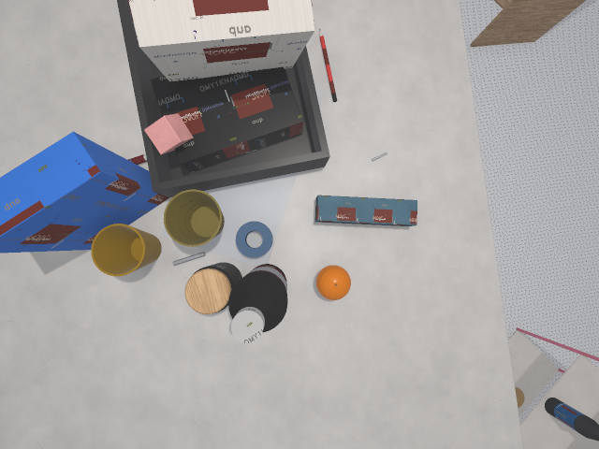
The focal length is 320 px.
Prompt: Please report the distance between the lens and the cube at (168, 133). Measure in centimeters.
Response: Close to 49.4 cm.

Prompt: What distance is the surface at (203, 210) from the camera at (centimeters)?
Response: The camera is 59.2 cm from the surface at (203, 210).

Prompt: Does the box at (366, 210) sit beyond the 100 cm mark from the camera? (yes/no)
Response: No.

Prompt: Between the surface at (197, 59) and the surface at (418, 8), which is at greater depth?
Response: The surface at (418, 8), I'd say.

